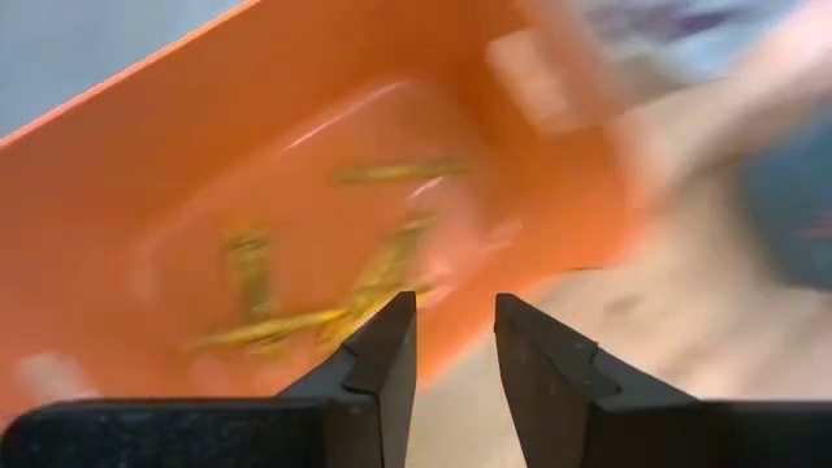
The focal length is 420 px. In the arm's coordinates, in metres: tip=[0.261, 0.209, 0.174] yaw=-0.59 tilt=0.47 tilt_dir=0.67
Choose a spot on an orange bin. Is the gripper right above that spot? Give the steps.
Orange bin: pixel (260, 156)
Spot straight below the gripper: (395, 290)
Gap right in the image ≈ -0.090 m
Gap up in the image ≈ 0.088 m
Image right, in the arm's axes = (cos(yaw), sin(yaw)) = (cos(-0.59), sin(-0.59)) = (0.831, -0.556)
Image up, in the arm's axes = (-sin(yaw), cos(yaw)) = (0.556, 0.831)
Move = gap right × image right + gap up × image up = -0.090 × (0.831, -0.556) + 0.088 × (0.556, 0.831) = (-0.026, 0.123) m
Goal = tip + move = (0.261, 0.209) + (-0.026, 0.123) = (0.235, 0.332) m
Distance to move = √((-0.026)² + 0.123²) = 0.126 m
Lined up (within 0.02 m)? 0.126 ≥ 0.02, so no
